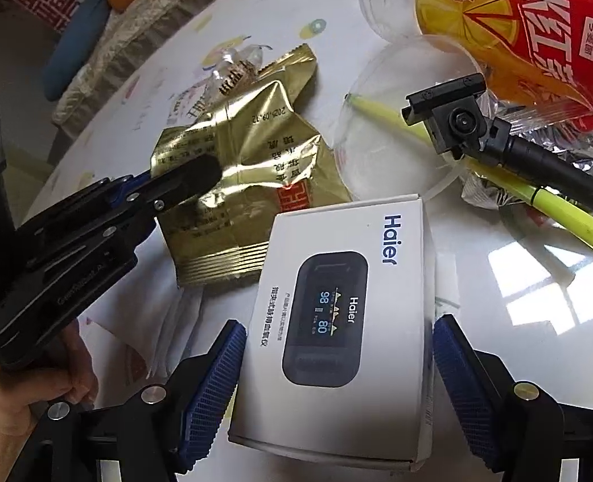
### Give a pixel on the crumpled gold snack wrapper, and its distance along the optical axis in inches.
(244, 185), 6.8 inches

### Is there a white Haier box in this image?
Yes.

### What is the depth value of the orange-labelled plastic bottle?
The camera is 3.2 inches from the orange-labelled plastic bottle.

